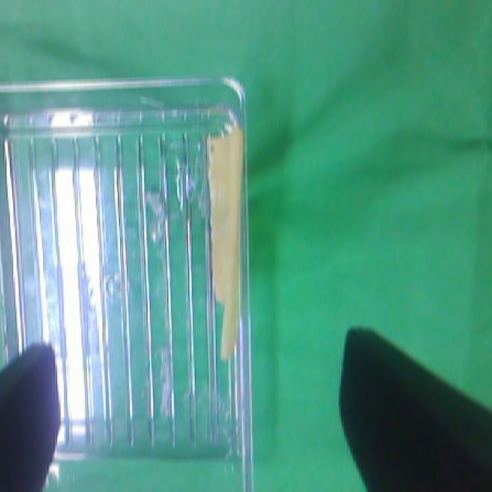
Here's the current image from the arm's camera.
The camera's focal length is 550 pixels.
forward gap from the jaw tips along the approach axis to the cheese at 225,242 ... 14.6 cm.
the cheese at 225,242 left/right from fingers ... Right by 2.1 cm.
